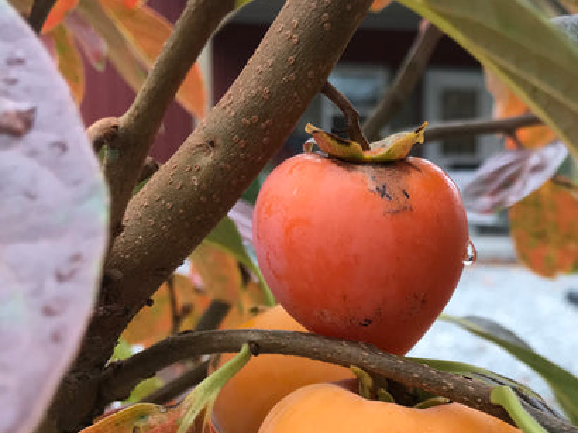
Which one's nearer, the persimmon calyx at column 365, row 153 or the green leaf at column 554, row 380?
The persimmon calyx.

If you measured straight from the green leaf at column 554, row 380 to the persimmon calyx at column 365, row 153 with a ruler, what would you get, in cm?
Around 9.0 cm.

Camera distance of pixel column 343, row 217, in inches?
Around 11.3 in.

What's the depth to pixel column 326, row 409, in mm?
Around 282 mm.

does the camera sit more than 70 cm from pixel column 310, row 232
No.

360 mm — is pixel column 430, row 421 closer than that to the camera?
Yes.

